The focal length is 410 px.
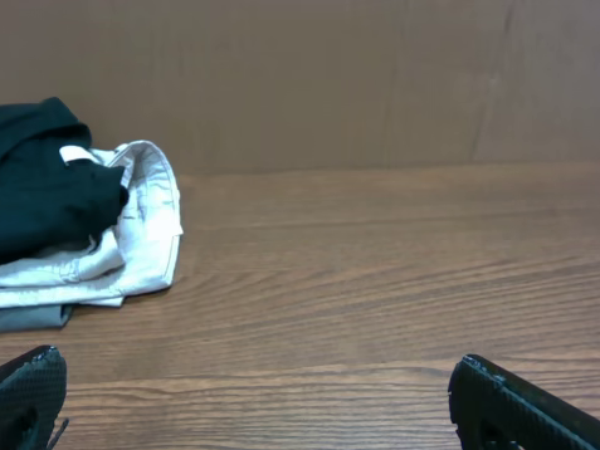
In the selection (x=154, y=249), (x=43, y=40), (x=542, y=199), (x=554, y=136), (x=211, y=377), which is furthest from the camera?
(x=554, y=136)

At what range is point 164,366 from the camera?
295 mm

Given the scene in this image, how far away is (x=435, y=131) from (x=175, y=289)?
0.45m

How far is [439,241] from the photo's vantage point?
458 millimetres

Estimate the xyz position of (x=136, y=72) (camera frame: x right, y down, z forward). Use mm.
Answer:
(-212, -198, 510)

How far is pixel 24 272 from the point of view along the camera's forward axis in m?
0.31

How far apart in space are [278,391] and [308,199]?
293 millimetres

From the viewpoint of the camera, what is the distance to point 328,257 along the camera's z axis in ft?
1.39

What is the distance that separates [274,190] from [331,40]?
20.6cm

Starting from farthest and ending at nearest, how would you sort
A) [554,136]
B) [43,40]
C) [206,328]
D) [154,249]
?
1. [554,136]
2. [43,40]
3. [154,249]
4. [206,328]

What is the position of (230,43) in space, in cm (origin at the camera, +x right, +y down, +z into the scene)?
(-8.9, -23.1, 51.2)

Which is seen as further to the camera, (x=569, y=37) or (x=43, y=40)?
(x=569, y=37)

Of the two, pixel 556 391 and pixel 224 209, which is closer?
pixel 556 391

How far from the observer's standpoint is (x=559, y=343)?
0.34m

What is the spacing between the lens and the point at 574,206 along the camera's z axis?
0.54 meters

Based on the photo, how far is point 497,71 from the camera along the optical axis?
0.59 metres

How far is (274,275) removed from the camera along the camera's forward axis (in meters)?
0.39

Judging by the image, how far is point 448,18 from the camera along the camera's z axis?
1.786 feet

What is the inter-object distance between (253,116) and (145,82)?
0.15 metres

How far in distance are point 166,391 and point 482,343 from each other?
242 millimetres

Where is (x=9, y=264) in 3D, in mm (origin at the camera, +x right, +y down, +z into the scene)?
(-239, 33, 312)

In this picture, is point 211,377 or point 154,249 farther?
point 154,249

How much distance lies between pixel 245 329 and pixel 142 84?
0.37 m
